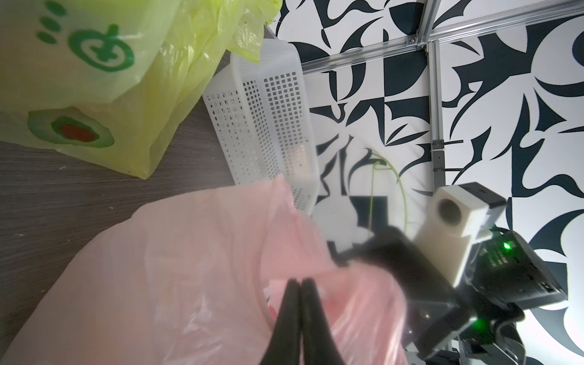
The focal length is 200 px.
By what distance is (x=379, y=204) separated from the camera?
0.72m

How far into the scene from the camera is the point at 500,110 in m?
0.58

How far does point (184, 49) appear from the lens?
0.450 feet

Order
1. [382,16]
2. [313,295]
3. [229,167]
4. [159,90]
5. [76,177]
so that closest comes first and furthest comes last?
[313,295]
[159,90]
[76,177]
[229,167]
[382,16]

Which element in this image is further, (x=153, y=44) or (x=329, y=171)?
(x=329, y=171)

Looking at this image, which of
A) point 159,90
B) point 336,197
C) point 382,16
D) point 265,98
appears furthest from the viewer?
point 336,197

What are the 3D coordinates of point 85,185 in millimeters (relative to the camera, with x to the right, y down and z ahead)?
(-202, 3, 206)

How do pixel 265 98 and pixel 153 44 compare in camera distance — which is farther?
pixel 265 98

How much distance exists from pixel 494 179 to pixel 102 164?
874 millimetres

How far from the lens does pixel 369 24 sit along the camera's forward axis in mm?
593

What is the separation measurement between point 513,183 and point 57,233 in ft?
3.06

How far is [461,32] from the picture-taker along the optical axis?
592mm

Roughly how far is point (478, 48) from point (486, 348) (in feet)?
2.45

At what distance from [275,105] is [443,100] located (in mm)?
539

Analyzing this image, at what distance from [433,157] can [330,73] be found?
459 mm

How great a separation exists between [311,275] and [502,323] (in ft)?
0.81

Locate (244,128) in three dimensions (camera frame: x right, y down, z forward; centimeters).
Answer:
(-6.9, -7.5, 30.2)

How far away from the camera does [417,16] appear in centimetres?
56.1

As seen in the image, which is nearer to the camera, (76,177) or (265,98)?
(76,177)

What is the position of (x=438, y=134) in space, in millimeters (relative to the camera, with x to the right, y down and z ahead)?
(459, -139, 623)

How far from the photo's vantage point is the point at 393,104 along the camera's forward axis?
69.3 centimetres

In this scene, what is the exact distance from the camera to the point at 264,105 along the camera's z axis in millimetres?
501

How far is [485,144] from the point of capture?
1.948ft
